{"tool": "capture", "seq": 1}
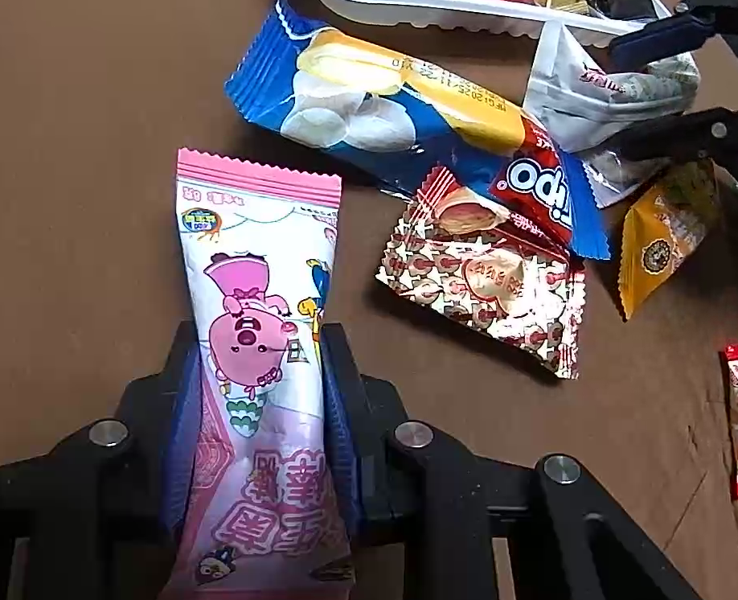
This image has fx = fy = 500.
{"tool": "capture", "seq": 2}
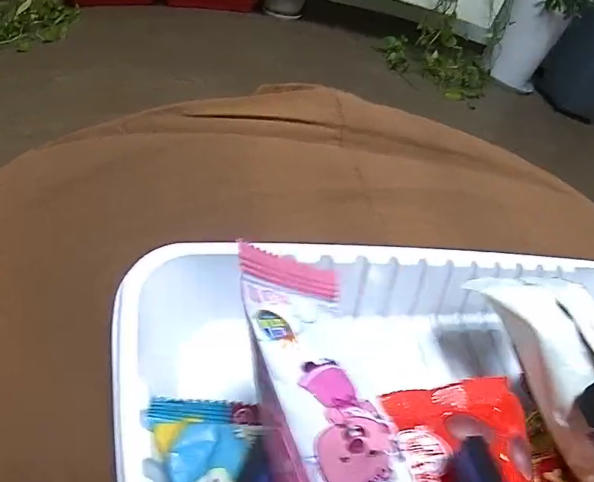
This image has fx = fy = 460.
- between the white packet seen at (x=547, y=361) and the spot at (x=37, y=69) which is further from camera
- The spot at (x=37, y=69)
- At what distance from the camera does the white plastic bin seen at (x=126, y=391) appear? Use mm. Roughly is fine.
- 139 millimetres
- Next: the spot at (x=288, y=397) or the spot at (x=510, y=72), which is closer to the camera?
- The spot at (x=288, y=397)
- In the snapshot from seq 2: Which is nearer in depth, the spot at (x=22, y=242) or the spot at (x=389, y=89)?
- The spot at (x=22, y=242)
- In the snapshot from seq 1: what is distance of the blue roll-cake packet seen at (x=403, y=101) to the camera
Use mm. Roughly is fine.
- 139 millimetres
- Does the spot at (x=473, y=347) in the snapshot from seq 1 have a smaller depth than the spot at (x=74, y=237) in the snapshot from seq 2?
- Yes
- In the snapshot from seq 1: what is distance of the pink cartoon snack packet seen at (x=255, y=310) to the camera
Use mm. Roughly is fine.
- 111 millimetres
